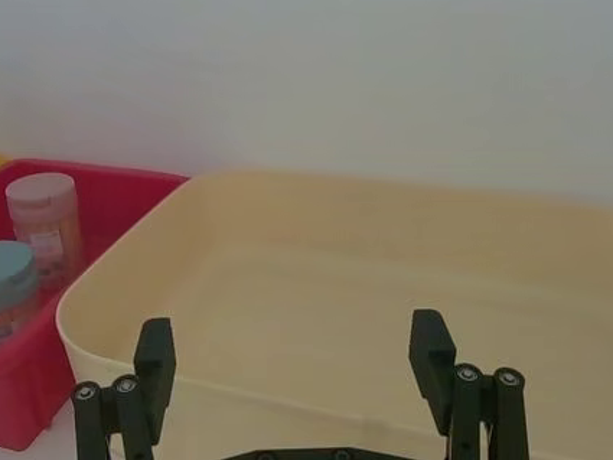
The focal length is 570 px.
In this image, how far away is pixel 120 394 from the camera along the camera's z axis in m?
0.14

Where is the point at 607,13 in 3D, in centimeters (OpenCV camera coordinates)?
(18.7, -13.5, 35.6)

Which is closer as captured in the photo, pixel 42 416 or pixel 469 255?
pixel 42 416

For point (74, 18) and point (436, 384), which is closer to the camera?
point (436, 384)

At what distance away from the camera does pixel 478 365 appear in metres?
0.38

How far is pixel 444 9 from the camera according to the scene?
0.38m

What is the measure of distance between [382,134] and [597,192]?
0.16 m

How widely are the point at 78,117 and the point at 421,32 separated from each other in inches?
12.00

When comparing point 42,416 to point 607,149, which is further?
point 607,149

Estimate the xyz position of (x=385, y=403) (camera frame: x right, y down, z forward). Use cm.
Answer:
(4.7, 10.4, 34.8)

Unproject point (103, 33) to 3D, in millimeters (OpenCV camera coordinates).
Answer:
(-168, -163, 452)

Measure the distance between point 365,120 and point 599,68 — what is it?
158mm

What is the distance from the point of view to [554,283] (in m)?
0.43

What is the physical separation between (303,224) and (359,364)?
0.454 feet

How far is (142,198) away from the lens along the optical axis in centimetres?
47.5

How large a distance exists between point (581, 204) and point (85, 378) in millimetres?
346

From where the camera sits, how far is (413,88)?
16.29 inches

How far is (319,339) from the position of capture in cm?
39.9

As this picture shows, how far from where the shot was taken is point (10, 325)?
12.12 inches

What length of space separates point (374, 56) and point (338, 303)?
18.4 centimetres

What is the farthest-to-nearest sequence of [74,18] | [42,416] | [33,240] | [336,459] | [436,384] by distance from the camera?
[74,18], [33,240], [42,416], [436,384], [336,459]

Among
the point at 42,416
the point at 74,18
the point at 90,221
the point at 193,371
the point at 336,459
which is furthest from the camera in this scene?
the point at 90,221

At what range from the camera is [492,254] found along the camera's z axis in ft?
1.46
